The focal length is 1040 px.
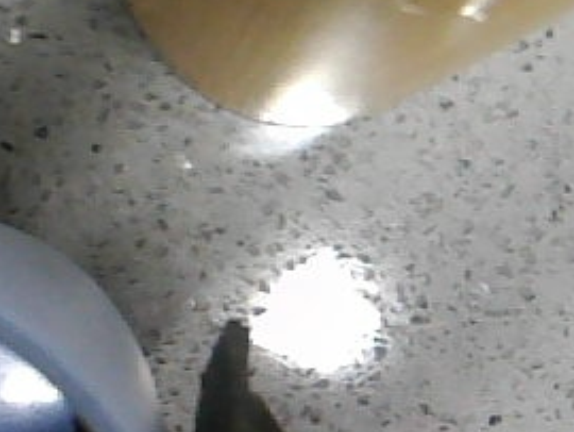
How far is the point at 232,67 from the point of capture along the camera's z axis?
17.0 centimetres

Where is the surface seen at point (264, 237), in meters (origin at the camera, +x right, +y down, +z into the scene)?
(-0.005, 0.004, 0.215)

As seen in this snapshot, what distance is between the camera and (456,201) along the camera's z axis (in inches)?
8.67

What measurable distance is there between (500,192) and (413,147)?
0.066 feet

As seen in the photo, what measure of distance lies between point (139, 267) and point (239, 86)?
48mm

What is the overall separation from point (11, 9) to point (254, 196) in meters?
0.06

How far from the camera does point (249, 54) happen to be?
15.6 cm

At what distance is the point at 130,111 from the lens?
0.21 m

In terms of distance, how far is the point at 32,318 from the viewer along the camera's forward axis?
0.10 meters

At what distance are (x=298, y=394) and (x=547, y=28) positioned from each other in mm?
91

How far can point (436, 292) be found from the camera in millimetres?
219

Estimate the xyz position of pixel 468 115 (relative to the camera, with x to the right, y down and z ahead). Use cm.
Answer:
(3.7, -2.1, 22.1)

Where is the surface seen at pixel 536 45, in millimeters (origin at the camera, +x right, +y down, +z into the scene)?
(51, -35, 223)

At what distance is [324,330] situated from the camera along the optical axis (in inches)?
8.50

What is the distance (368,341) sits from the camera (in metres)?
0.22

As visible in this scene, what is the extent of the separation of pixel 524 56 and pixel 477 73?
0.01m

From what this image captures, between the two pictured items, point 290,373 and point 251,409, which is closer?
point 251,409

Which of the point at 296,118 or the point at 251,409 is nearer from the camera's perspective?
the point at 251,409

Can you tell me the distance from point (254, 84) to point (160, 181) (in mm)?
44

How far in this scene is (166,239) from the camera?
0.21 metres

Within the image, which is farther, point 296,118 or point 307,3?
point 296,118
